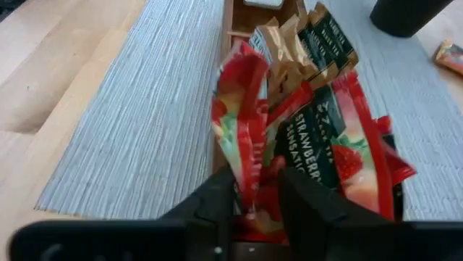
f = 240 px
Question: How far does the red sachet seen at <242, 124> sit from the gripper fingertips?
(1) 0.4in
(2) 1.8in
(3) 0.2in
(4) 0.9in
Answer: 4

